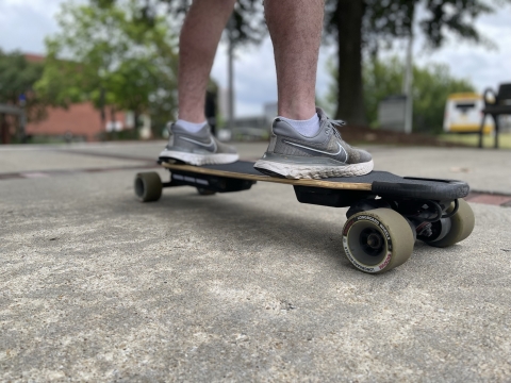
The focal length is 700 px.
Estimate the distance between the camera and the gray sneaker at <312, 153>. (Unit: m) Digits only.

1.64

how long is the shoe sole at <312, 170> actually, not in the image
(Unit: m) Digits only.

0.27

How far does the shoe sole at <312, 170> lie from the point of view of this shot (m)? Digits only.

1.61

